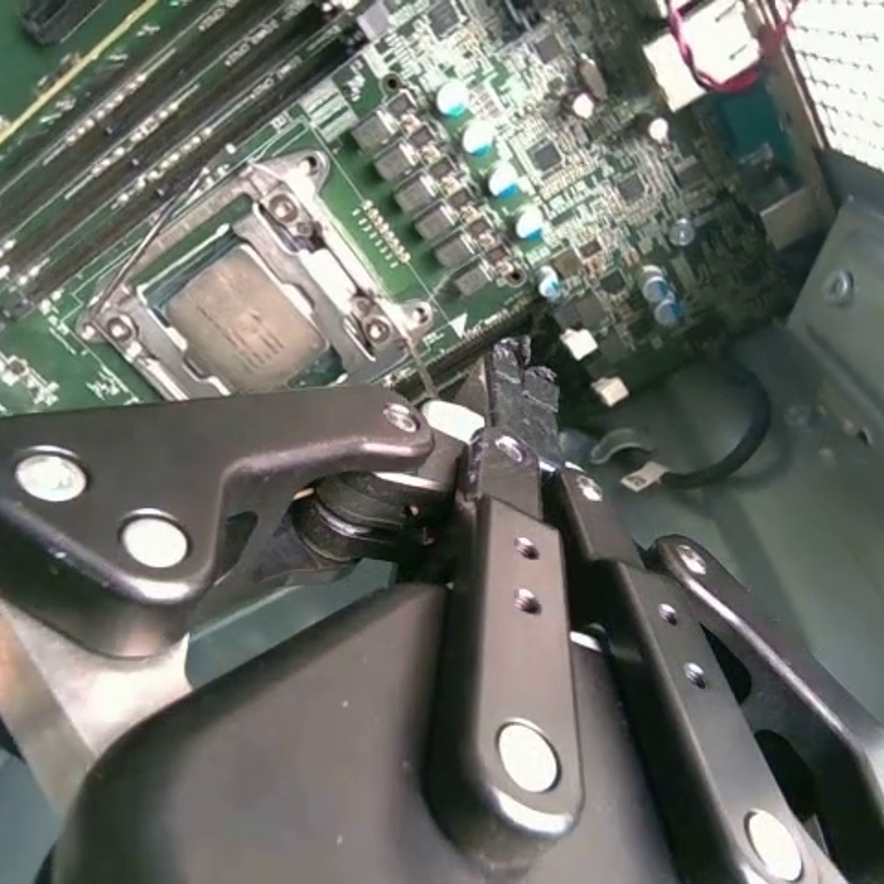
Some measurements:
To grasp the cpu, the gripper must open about 44 millimeters.
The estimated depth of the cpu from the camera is 229 millimeters.
